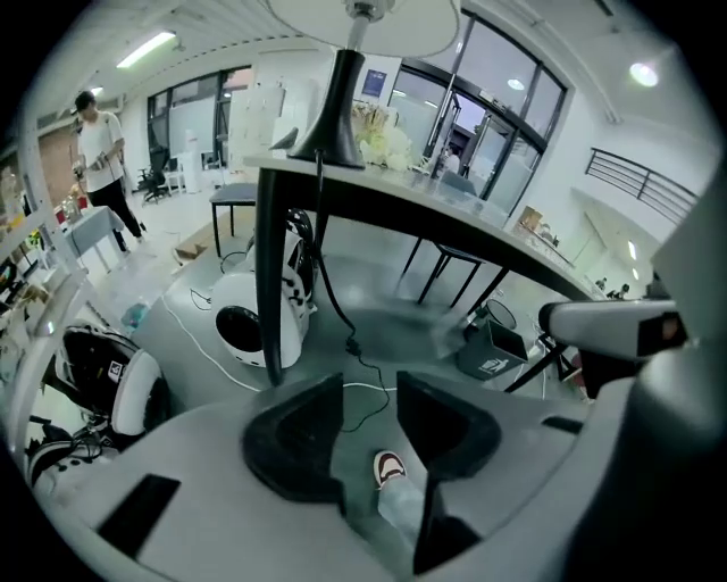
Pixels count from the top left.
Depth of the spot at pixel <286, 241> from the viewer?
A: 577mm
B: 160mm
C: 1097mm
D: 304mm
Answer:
A: 577mm
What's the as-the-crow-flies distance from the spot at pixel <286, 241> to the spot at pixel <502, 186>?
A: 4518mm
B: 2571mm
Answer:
A: 4518mm
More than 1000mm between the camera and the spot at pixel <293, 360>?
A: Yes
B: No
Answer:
B: No
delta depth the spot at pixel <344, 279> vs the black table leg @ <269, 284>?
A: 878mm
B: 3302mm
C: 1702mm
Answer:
A: 878mm
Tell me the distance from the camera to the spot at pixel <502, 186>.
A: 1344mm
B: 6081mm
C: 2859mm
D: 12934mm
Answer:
C: 2859mm
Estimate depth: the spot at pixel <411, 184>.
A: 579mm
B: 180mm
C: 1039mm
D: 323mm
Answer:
B: 180mm
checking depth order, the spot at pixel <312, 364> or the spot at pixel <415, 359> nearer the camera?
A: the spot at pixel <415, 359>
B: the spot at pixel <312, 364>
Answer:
B: the spot at pixel <312, 364>
